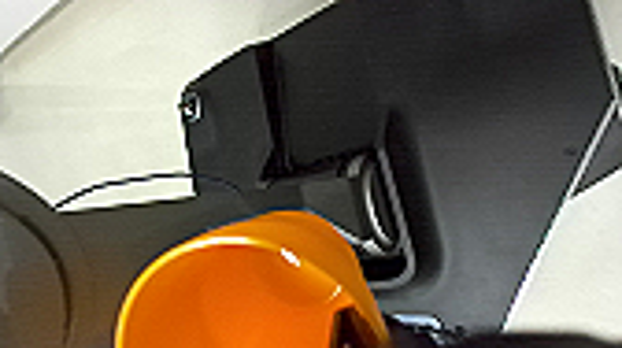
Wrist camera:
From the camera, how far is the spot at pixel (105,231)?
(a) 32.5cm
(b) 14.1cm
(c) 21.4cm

(c)

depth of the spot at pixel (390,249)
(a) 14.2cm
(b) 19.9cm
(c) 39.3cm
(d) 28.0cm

(c)

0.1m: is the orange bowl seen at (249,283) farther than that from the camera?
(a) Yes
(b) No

(a)

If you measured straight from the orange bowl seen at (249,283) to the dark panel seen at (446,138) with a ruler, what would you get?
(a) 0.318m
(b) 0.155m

(a)

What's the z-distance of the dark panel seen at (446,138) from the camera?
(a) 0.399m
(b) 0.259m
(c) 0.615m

(a)

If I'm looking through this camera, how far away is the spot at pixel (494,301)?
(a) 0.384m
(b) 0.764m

(a)

